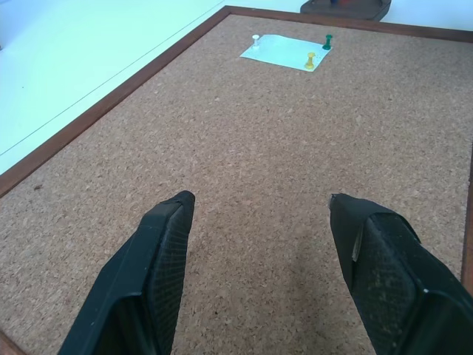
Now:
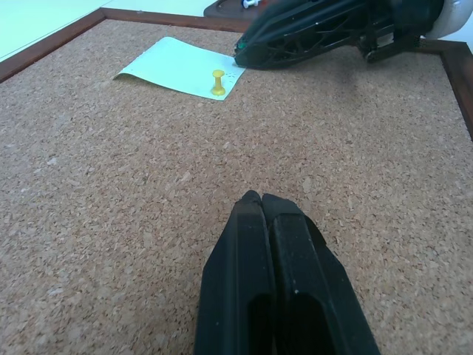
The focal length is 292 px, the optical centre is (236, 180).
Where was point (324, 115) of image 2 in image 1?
[377, 83]
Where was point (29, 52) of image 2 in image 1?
[187, 38]
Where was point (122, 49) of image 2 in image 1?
[244, 36]
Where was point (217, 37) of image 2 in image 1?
[309, 29]
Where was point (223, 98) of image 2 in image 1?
[312, 70]
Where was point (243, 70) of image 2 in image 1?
[326, 53]
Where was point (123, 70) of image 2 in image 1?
[247, 51]
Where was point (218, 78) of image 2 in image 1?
[310, 57]
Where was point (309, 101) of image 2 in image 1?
[369, 74]
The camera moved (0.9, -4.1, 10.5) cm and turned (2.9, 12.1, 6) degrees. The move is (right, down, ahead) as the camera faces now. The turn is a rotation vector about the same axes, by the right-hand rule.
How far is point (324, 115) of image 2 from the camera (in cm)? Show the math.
In image 1: (377, 83)
Lens distortion: small
Without the rotation = (377, 83) rotated by (-2.9, -12.1, -6) degrees = (297, 95)
Disparity in x = 297 - 324 = -27 px
Pixels from centre = 297 - 236 = 61 px
Depth = (focal length · move right - pixels from centre · move ahead) / disparity = (292 · 0.9 - 61 · 10.5) / (-27) = (262.8 - 640.5) / (-27) = -377.7 / (-27) = 14.0 cm
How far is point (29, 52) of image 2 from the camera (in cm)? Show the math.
In image 1: (187, 38)
Lens distortion: small
Without the rotation = (187, 38) rotated by (-2.9, -12.1, -6) degrees = (107, 57)
Disparity in x = 107 - 29 = 78 px
Pixels from centre = 107 - 236 = -129 px
Depth = (focal length · move right - pixels from centre · move ahead) / disparity = (292 · 0.9 - (-129) · 10.5) / 78 = (262.8 - (-1354.5)) / 78 = 1617.3 / 78 = 20.7 cm
